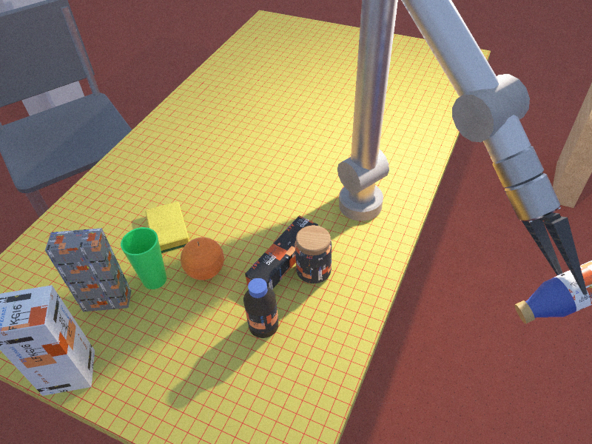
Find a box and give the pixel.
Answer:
(89,268)

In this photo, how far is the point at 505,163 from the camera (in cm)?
70.4

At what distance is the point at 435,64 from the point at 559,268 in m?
0.889

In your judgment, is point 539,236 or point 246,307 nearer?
point 539,236

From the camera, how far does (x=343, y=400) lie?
2.688 ft

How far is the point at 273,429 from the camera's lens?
2.601ft

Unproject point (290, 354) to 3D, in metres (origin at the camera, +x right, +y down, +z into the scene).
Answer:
(-0.009, 0.224, 0.878)

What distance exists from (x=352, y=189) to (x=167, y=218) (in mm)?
384

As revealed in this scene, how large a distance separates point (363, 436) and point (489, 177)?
132.0cm

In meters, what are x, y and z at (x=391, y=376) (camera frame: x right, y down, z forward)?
(0.317, 0.510, 1.712)

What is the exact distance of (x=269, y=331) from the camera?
889mm

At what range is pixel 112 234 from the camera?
1079mm

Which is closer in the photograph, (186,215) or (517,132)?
(517,132)

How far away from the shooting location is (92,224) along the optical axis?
1.101m

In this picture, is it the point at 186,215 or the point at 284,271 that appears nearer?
the point at 284,271

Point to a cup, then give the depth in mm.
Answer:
(146, 260), 908 mm

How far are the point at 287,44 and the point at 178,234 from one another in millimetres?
819

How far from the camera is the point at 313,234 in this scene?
3.037 feet

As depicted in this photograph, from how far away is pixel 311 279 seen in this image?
0.959 meters
